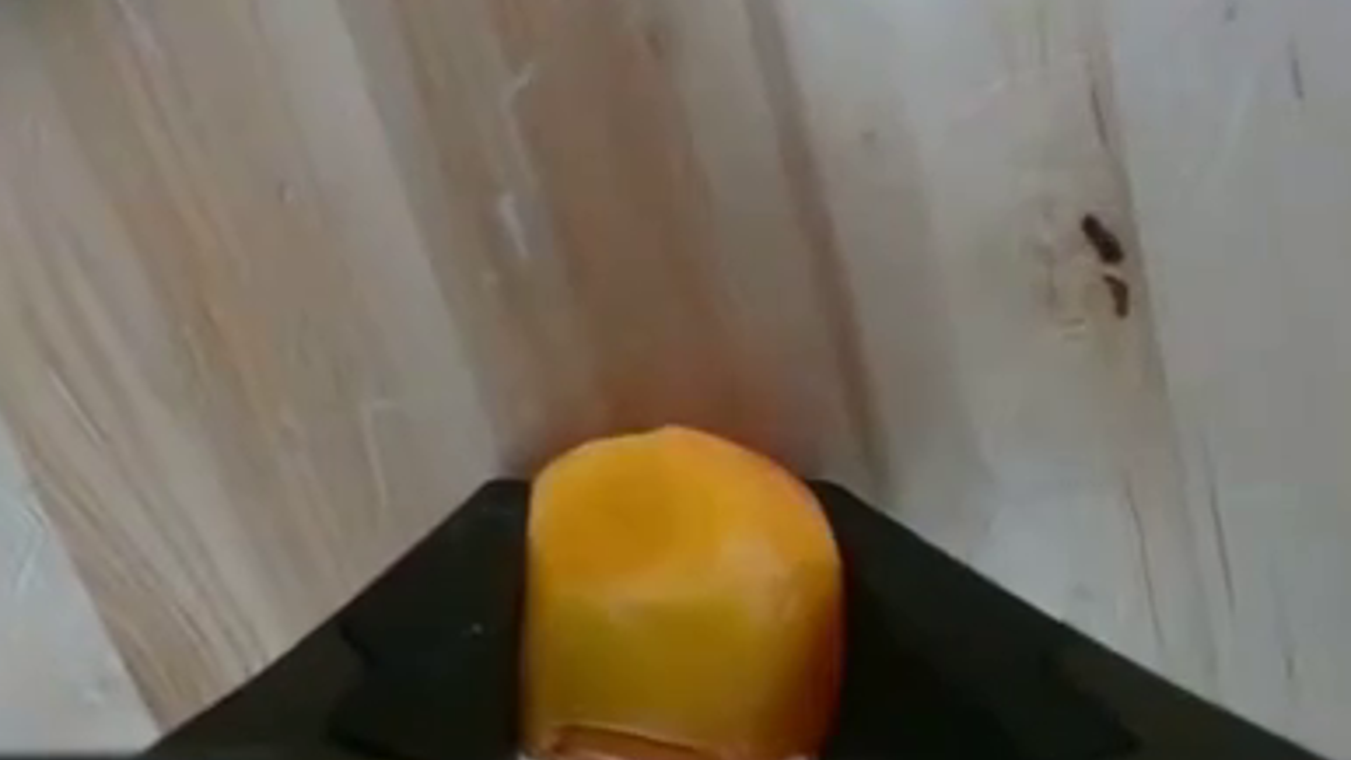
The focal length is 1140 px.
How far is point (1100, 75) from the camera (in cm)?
9.5
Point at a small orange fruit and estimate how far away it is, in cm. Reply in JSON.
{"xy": [680, 593], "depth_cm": 8.2}
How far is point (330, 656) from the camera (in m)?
0.069
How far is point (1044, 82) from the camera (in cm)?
9.5
